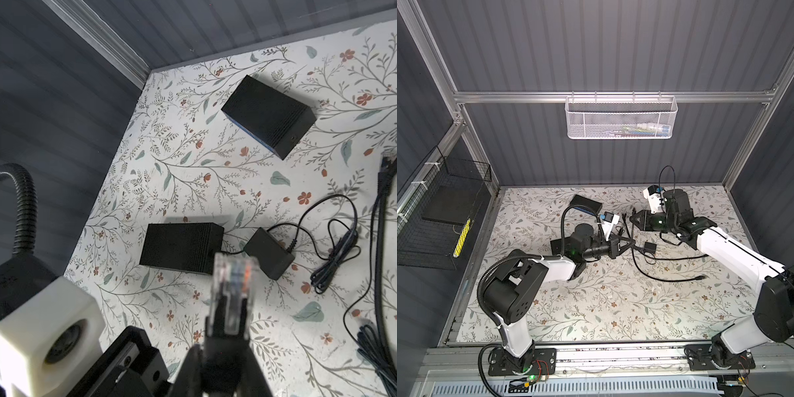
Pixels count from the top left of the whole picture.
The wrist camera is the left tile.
Input: Is the fingertip distance to the flat black rectangular box near (267,113) shorter than 0.2 metres?
Output: no
